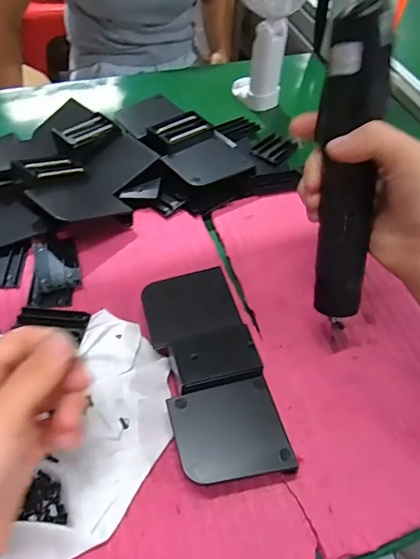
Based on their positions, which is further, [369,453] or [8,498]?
[369,453]

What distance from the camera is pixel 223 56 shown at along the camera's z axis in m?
0.909

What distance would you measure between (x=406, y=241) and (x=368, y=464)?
0.153 m

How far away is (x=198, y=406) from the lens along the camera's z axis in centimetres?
31.3

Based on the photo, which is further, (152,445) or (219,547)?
(152,445)

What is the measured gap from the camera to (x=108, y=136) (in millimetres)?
480

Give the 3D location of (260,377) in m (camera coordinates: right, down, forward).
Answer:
(0.036, 0.069, 0.327)

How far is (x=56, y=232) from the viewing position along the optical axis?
40.9 cm

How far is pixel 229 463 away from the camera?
0.293 meters

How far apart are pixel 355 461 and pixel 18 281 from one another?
296mm

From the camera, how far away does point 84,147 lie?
46.8cm

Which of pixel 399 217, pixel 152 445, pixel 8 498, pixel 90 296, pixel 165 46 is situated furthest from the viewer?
pixel 165 46

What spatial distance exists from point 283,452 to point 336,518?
1.99 inches

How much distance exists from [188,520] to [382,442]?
0.143 metres

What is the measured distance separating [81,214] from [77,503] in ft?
0.792

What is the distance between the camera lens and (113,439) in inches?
12.31

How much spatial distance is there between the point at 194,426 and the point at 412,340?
19.3cm

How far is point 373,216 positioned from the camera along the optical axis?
0.309m

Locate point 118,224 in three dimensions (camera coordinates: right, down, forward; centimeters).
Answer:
(-8.5, -5.2, 42.9)

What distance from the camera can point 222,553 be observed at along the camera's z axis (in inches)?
10.93

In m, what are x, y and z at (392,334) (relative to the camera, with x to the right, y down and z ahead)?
(0.149, 0.045, 0.378)

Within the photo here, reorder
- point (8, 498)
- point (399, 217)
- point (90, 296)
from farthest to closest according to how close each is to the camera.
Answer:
1. point (90, 296)
2. point (399, 217)
3. point (8, 498)

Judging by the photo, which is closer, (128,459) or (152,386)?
(128,459)
